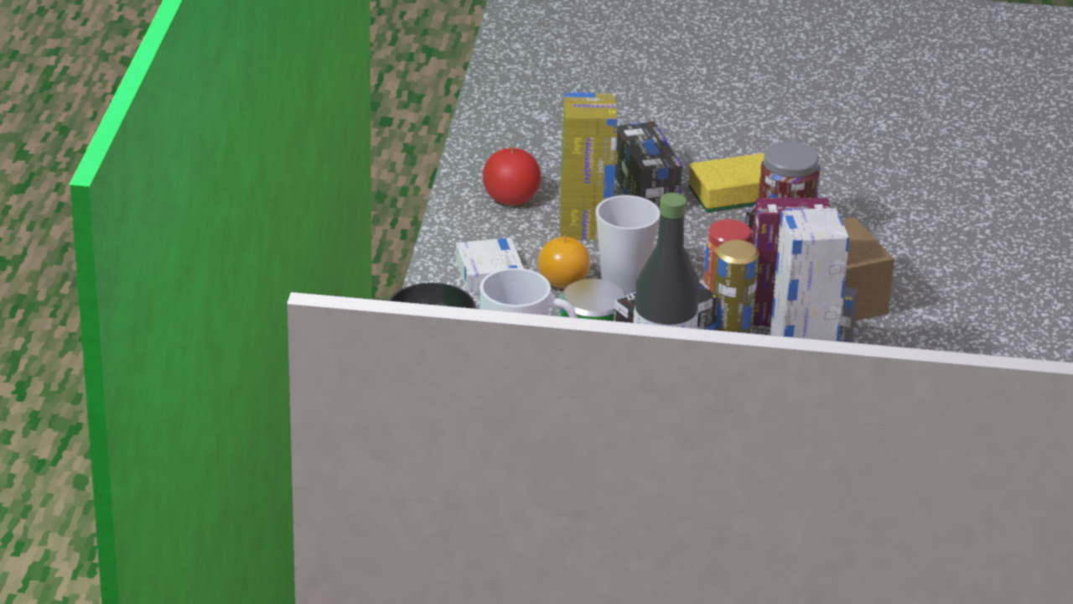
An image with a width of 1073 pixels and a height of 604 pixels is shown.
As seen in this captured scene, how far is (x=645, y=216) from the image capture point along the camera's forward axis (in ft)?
11.89

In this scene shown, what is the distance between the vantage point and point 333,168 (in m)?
4.29

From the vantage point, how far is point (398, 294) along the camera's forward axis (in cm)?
355.1

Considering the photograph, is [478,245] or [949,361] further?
[478,245]

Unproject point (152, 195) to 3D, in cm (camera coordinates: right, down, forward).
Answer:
(-42.5, -11.7, 307.4)

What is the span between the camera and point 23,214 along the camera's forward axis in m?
5.25

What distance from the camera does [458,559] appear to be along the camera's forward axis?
9.838ft

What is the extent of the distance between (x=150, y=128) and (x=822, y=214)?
2.809ft

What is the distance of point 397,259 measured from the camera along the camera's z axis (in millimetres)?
5154

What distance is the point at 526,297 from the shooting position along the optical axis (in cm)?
350.4

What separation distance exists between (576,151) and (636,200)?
10.9 cm

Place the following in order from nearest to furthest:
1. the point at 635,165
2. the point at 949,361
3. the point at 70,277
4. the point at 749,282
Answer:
the point at 949,361 < the point at 749,282 < the point at 635,165 < the point at 70,277

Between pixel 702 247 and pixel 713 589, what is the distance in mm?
843

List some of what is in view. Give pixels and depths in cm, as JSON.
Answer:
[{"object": "box", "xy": [646, 163], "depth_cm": 376.0}]

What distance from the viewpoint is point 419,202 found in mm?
5325

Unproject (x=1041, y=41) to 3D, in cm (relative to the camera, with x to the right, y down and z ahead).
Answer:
(77.2, -39.8, 424.8)

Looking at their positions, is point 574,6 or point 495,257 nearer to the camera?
point 495,257

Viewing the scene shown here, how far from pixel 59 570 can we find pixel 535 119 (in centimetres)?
107.9
